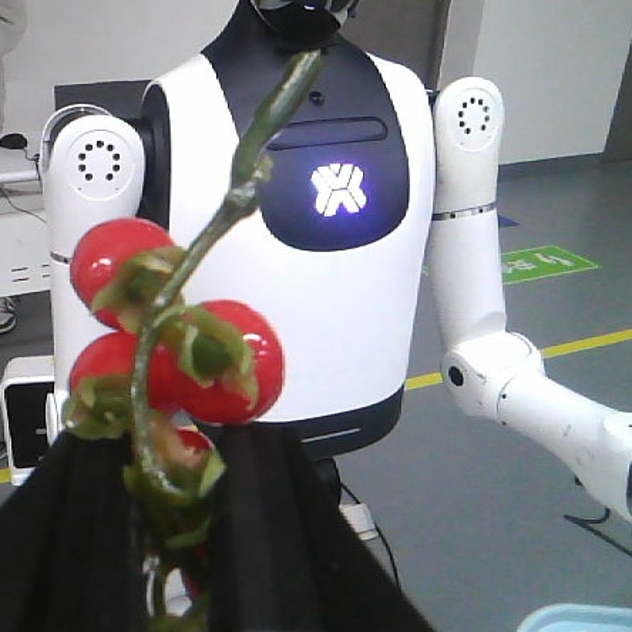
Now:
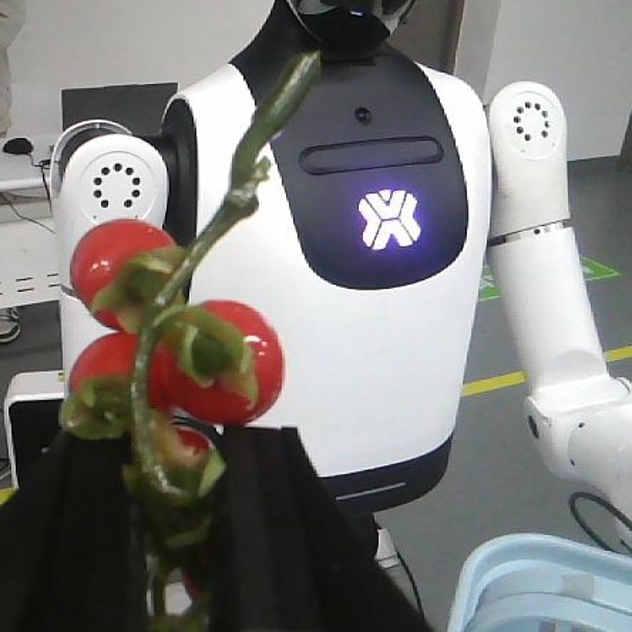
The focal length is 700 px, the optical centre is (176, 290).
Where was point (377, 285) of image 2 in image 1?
[328, 247]
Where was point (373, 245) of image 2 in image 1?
[324, 212]
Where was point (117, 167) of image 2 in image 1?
[99, 144]
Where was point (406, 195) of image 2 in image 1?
[353, 168]
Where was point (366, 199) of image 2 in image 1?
[318, 172]
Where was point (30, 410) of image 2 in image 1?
[25, 393]
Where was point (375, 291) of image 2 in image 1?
[326, 252]
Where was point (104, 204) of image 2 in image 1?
[88, 177]
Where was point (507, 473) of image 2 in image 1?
[483, 453]
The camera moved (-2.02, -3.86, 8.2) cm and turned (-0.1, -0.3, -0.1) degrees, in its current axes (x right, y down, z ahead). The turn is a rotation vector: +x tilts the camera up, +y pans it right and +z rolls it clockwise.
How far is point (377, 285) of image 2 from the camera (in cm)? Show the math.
In image 1: (328, 247)
Lens distortion: small
Corrected for the turn = (328, 247) rotated by (0.1, 0.3, 0.1) degrees = (332, 246)
Parallax in x = 332 - 377 = -45 px
Pixels from centre = 332 - 176 = 156 px
Depth = (focal length * move right - pixels from centre * move ahead) / parallax = (700 * (-2.02) - 156 * 8.2) / (-45) = (-1414 - 1279.2) / (-45) = -2693.2 / (-45) = 59.8 cm
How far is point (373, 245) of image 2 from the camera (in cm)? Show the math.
In image 1: (324, 212)
Lens distortion: small
Corrected for the turn = (324, 212) rotated by (0.1, 0.3, 0.1) degrees = (328, 211)
Parallax in x = 328 - 373 = -45 px
Pixels from centre = 328 - 176 = 152 px
Depth = (focal length * move right - pixels from centre * move ahead) / parallax = (700 * (-2.02) - 152 * 8.2) / (-45) = (-1414 - 1246.4) / (-45) = -2660.4 / (-45) = 59.1 cm
